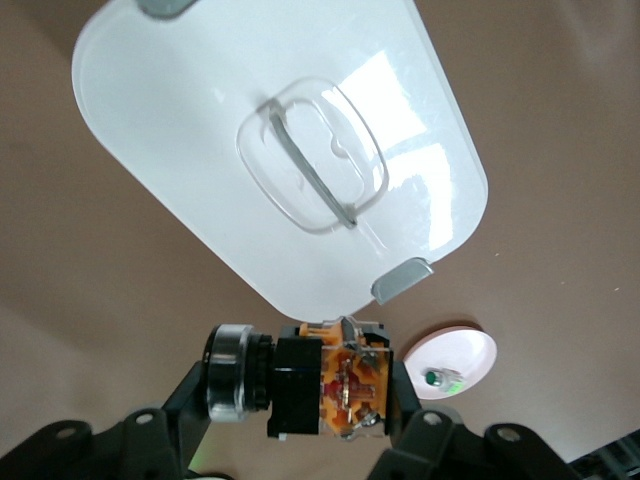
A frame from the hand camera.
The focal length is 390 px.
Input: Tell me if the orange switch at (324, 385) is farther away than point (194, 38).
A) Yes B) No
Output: B
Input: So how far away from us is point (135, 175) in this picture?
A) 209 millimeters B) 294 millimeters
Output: B
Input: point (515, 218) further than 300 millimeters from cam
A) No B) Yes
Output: B
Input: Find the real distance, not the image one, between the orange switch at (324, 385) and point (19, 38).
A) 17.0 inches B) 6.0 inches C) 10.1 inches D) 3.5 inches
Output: A
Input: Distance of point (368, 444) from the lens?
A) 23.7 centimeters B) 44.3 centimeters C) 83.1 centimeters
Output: C
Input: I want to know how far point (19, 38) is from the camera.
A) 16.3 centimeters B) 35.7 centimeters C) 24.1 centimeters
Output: B
